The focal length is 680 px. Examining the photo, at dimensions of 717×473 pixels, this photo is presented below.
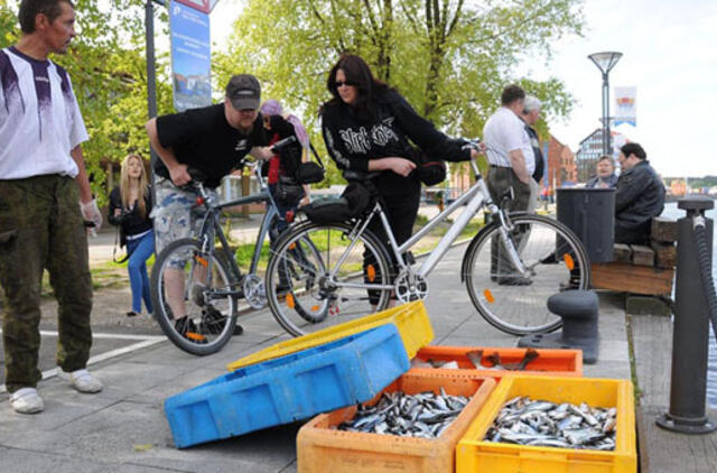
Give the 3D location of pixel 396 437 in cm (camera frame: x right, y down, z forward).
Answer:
(13, 69, 234)

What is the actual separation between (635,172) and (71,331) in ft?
18.5

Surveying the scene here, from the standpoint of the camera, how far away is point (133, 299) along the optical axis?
6.68 meters

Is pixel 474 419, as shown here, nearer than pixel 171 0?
Yes

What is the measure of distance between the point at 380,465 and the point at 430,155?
2879 mm

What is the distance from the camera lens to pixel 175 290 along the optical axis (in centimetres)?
453

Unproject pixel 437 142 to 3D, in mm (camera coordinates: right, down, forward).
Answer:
(548, -649, 4746)

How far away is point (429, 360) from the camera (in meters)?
3.81

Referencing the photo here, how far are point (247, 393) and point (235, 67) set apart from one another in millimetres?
18481

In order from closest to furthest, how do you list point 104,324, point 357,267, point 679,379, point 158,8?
point 679,379, point 357,267, point 104,324, point 158,8

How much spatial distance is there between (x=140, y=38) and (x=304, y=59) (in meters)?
9.21

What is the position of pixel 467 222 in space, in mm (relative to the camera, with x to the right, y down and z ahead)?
(765, -98, 4789)

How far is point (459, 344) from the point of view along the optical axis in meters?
4.61

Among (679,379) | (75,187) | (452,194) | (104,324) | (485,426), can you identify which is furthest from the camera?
(452,194)

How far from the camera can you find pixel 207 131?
15.2ft

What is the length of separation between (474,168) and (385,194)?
65cm

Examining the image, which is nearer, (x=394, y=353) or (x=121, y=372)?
(x=394, y=353)

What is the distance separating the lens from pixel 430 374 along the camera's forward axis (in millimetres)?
3145

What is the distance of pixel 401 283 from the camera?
4.64 metres

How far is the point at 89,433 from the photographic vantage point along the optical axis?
3156 mm

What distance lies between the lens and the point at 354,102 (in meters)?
4.76

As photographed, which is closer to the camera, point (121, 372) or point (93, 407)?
point (93, 407)

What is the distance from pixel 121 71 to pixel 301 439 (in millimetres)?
15677
